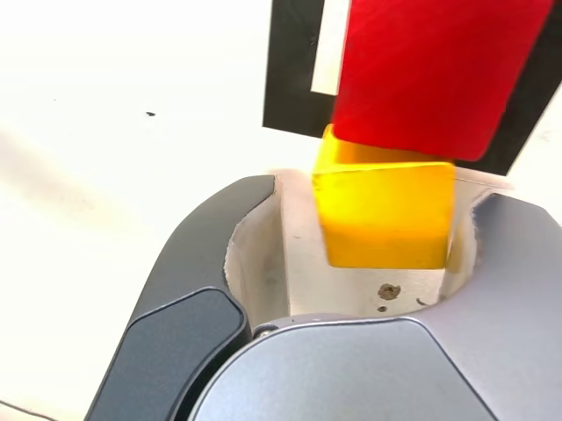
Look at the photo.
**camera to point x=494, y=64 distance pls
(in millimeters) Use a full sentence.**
The range from the camera to point x=494, y=64 is 77 mm.

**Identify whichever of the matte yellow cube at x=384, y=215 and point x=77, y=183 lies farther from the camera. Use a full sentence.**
As for the matte yellow cube at x=384, y=215 and point x=77, y=183, the farther away is point x=77, y=183.

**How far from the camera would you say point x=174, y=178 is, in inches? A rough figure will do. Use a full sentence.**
Measured from the camera, point x=174, y=178 is 7 in away.

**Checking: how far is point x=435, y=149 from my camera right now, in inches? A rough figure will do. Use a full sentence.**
The camera sees point x=435, y=149 at a depth of 4 in.

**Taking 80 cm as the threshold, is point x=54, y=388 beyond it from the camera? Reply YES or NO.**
NO

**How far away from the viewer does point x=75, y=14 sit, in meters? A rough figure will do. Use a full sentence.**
Point x=75, y=14 sits 0.14 m from the camera.

